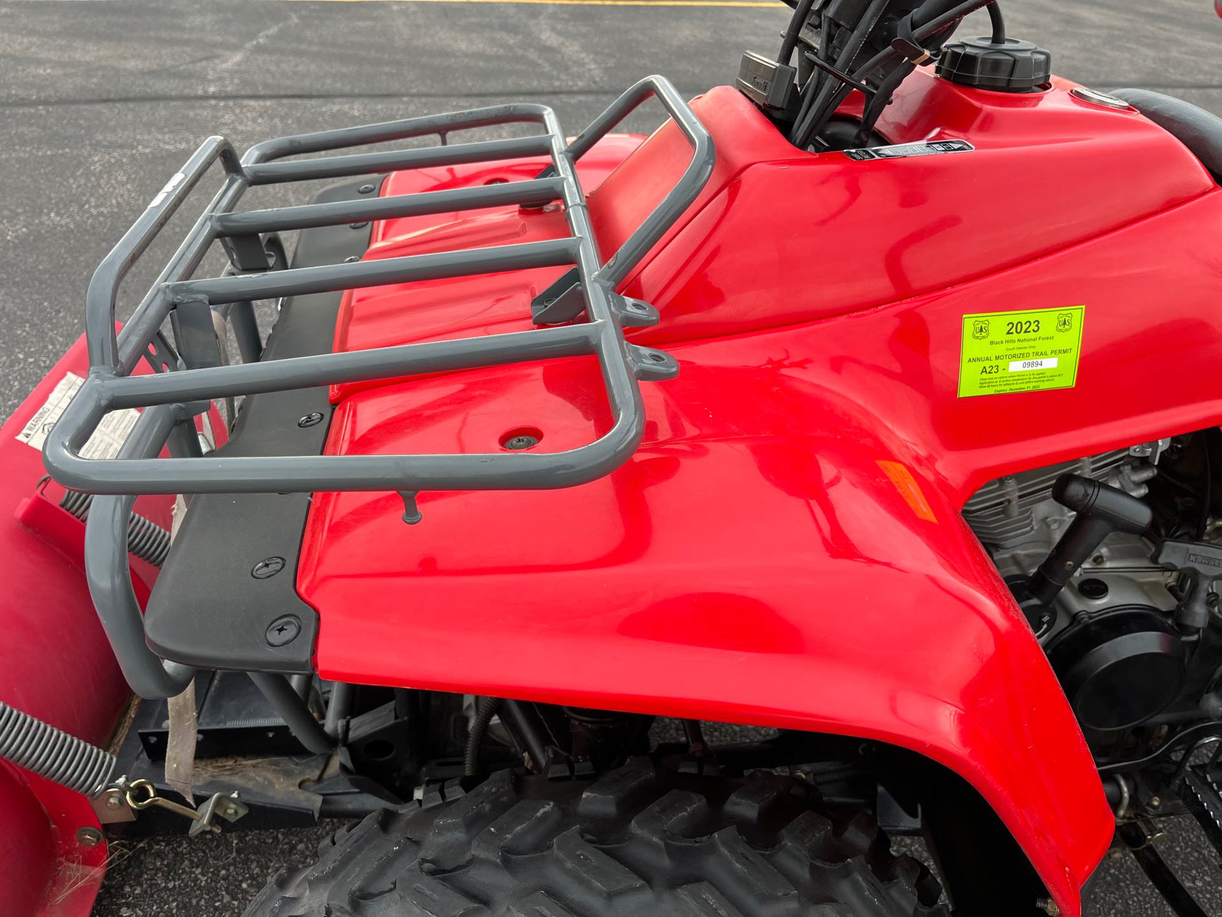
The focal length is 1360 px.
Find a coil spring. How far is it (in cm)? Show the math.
Location: (137, 530)
Endpoints: (63, 495), (168, 553)
Span in pixels = sqrt((168 - 63)^2 + (553 - 495)^2) = 120 px
Real span: about 9.5 cm
Distance from the camera = focal length * real span / span in pixels = 1360 * 9.5 / 120 = 107.7 cm
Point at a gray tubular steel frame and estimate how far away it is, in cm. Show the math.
Location: (366, 365)
Endpoints: (53, 472), (713, 149)
Span in pixels = sqrt((713 - 53)^2 + (472 - 149)^2) = 735 px
Real span: about 44.8 cm
Distance from the camera = focal length * real span / span in pixels = 1360 * 44.8 / 735 = 82.9 cm
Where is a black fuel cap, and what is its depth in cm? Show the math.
Location: (996, 65)
Endpoints: (937, 61), (1051, 69)
Span in pixels = sqrt((1051 - 937)^2 + (69 - 61)^2) = 114 px
Real span: about 8.5 cm
Distance from the camera = focal length * real span / span in pixels = 1360 * 8.5 / 114 = 101.4 cm
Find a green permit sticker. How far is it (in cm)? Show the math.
Location: (1021, 351)
Endpoints: (960, 366), (1081, 336)
Span in pixels = sqrt((1081 - 960)^2 + (366 - 336)^2) = 125 px
Real span: about 8.7 cm
Distance from the camera = focal length * real span / span in pixels = 1360 * 8.7 / 125 = 94.7 cm
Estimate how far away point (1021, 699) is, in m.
0.847
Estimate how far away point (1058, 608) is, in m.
1.071
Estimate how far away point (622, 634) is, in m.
0.797
